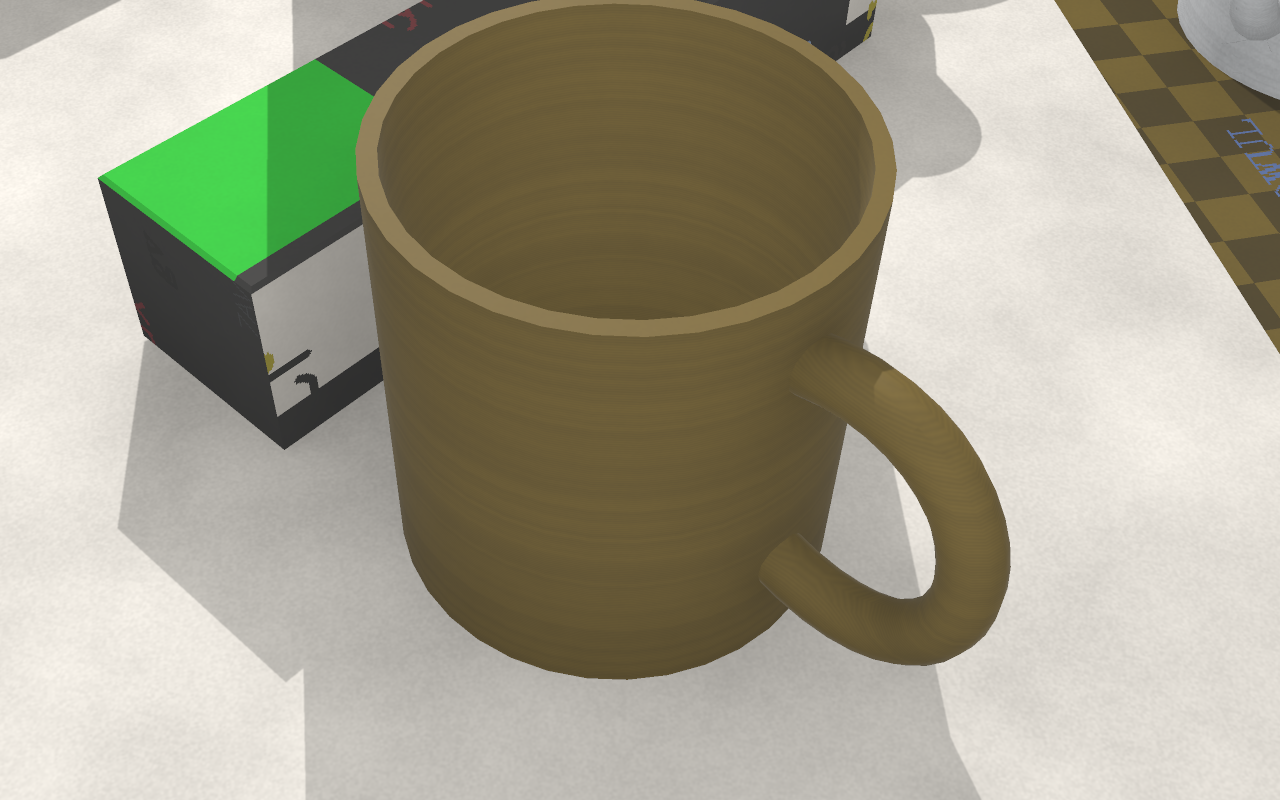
- the mug at (653, 428) camera range: 20.5 centimeters
- 3D distance between the mug at (653, 428) and the spot at pixel (665, 13): 7.4 centimeters
- estimated depth of the spot at pixel (570, 521): 22.1 centimeters
- camera range to the spot at pixel (665, 13): 24.2 centimeters
- the spot at pixel (385, 716) depth: 24.5 centimeters
- line length the spot at pixel (1151, 629) to the spot at pixel (146, 268): 18.9 centimeters
- estimated 3D distance, the spot at pixel (385, 716) to the spot at pixel (687, 29): 12.0 centimeters
